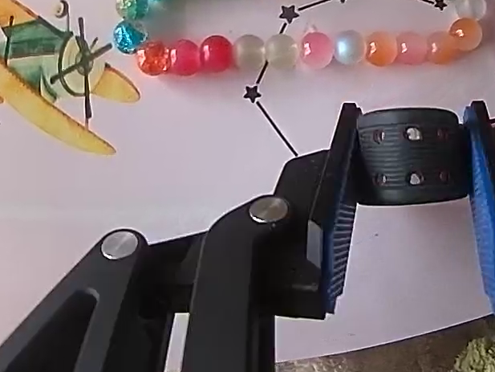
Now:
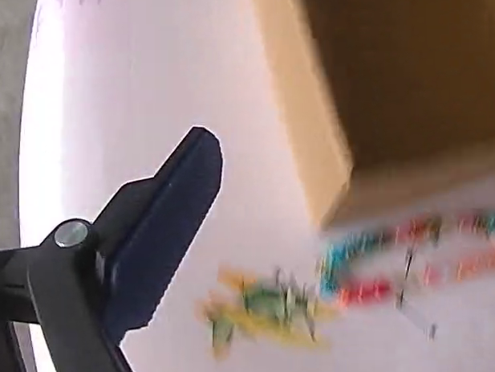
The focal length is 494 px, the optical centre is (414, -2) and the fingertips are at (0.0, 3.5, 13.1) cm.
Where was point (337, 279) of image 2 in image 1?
[146, 29]
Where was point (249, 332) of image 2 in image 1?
out of view
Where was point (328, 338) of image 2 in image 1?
[111, 131]
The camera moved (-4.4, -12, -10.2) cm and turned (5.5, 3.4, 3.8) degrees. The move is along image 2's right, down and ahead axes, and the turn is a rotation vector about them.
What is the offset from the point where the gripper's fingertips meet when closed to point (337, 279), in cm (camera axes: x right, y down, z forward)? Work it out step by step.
In image 1: (146, 29)
Lens distortion: large, but it mostly cancels out here
With the camera's turn undone = (146, 29) rotated by (-5.5, -3.4, -3.8) degrees = (107, 99)
Disparity in x = 107 - 337 = -230 px
Pixels from centre = 107 - 414 = -307 px
Depth = (focal length · move right - pixels from centre · move ahead) / disparity = (494 · (-4.4) - (-307) · (-10.2)) / (-230) = (-2173.6 - 3131.4) / (-230) = -5305 / (-230) = 23.1 cm
Right of the camera ≈ -4.1 cm
Down from the camera ≈ 15.0 cm
From the fingertips = (right, down, depth) - fingertips = (-4.1, 15.0, 23.1) - (0.0, 3.5, 13.1) = (-4.1, 11.5, 10.0) cm
Between the fingers? no
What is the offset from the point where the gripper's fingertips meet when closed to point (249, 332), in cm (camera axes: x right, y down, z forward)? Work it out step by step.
In image 1: out of view, so can't triangulate
Depth by eye ≈ 19.5 cm
Right of the camera ≈ -8.2 cm
Down from the camera ≈ 16.6 cm
From the fingertips = (right, down, depth) - fingertips = (-8.2, 16.6, 19.5) - (0.0, 3.5, 13.1) = (-8.2, 13.1, 6.4) cm
Between the fingers? no
